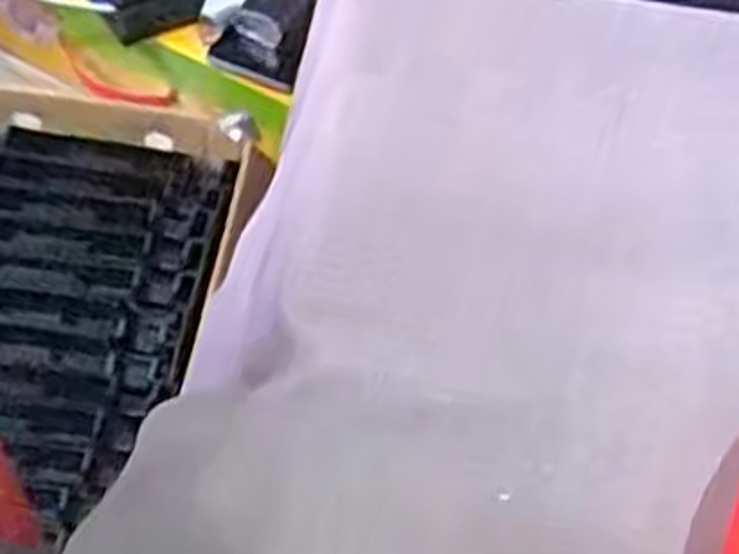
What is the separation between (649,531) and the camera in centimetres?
30.5

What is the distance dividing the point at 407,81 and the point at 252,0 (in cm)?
56.6

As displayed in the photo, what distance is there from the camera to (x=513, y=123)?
15.76 inches

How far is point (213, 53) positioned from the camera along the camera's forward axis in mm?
971

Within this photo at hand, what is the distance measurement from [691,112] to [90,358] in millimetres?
452

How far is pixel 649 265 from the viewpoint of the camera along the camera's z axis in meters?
0.367

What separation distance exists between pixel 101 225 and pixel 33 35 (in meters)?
0.352

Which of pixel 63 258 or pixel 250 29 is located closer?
pixel 63 258

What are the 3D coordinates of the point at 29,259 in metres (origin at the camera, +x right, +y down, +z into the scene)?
(-0.215, -0.011, 0.773)

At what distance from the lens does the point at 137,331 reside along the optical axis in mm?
748

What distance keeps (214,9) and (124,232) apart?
0.271 metres

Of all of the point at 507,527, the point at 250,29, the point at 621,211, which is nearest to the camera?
the point at 507,527

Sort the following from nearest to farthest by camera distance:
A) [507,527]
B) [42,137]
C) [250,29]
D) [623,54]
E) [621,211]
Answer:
[507,527] < [621,211] < [623,54] < [42,137] < [250,29]

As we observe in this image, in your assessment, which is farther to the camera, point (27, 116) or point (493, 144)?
point (27, 116)

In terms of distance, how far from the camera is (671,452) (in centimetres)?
31.9

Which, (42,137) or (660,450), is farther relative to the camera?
(42,137)

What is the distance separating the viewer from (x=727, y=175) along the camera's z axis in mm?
384

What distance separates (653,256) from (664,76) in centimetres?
7.7

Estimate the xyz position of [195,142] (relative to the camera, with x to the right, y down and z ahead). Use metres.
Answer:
(-0.122, -0.094, 0.854)

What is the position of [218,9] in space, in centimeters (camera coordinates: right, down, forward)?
(-12.0, -21.2, 97.1)

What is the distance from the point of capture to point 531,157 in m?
0.392

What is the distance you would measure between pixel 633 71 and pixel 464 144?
65 millimetres

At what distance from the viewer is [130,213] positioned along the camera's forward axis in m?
0.790
